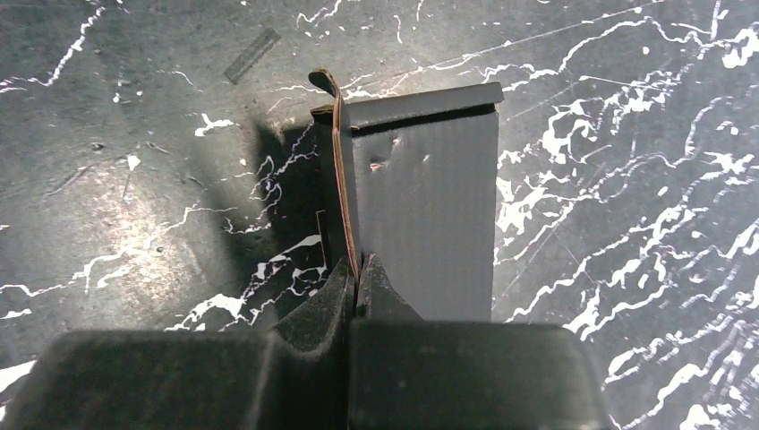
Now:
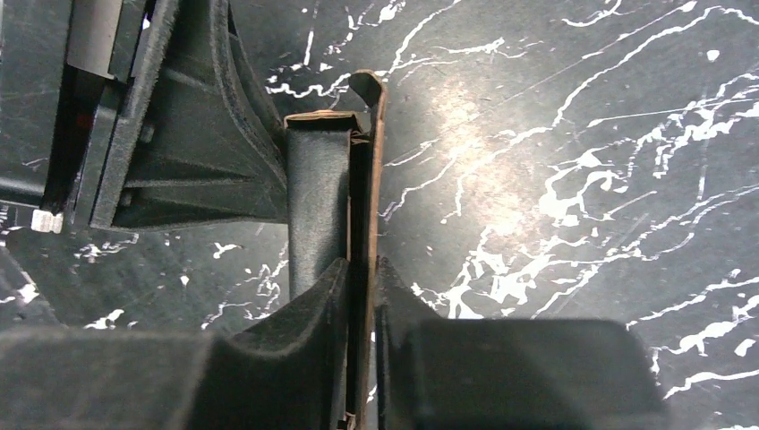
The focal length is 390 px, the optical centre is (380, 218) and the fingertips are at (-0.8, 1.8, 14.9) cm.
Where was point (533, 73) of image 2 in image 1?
[552, 22]
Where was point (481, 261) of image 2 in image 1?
[495, 185]
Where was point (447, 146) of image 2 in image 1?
[483, 64]
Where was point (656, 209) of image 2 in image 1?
[610, 160]
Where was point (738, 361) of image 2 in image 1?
[639, 292]
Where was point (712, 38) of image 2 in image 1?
[646, 38]
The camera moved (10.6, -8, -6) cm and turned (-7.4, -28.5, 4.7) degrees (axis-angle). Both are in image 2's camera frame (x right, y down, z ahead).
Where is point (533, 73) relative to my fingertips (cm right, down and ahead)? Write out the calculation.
In image 1: (552, 22)
Lens distortion: small
Corrected for the turn = (552, 22) rotated by (7.4, 28.5, -4.7) degrees = (895, -207)
Shift in x = 895 - 533 = 362 px
Pixels from centre = 895 - 380 = 515 px
Depth = (focal length * move right - pixels from centre * move ahead) / shift = (390 * 10.6 - 515 * (-6)) / 362 = (4134 - (-3090)) / 362 = 7224 / 362 = 20.0 cm
Right of the camera = (x - centre x) * depth / focal length = (533 - 380) * 20.0 / 390 = 7.8 cm
Down from the camera = (y - centre y) * depth / focal length = (73 - 218) * 20.0 / 390 = -7.4 cm
Offset = (right, down, depth) - fingertips = (7.8, -7.4, 20.0) - (-0.8, 1.8, 14.9) = (8.6, -9.2, 5.1) cm
Between the fingers? no
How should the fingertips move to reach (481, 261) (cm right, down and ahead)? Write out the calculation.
In image 1: (495, 185)
Lens distortion: small
Corrected for the turn = (495, 185) rotated by (7.4, 28.5, -4.7) degrees = (769, 88)
Shift in x = 769 - 481 = 288 px
Pixels from centre = 769 - 380 = 389 px
Depth = (focal length * move right - pixels from centre * move ahead) / shift = (390 * 10.6 - 389 * (-6)) / 288 = (4134 - (-2334)) / 288 = 6468 / 288 = 22.5 cm
Right of the camera = (x - centre x) * depth / focal length = (481 - 380) * 22.5 / 390 = 5.8 cm
Down from the camera = (y - centre y) * depth / focal length = (261 - 218) * 22.5 / 390 = 2.5 cm
Offset = (right, down, depth) - fingertips = (5.8, 2.5, 22.5) - (-0.8, 1.8, 14.9) = (6.6, 0.7, 7.6) cm
Between the fingers? no
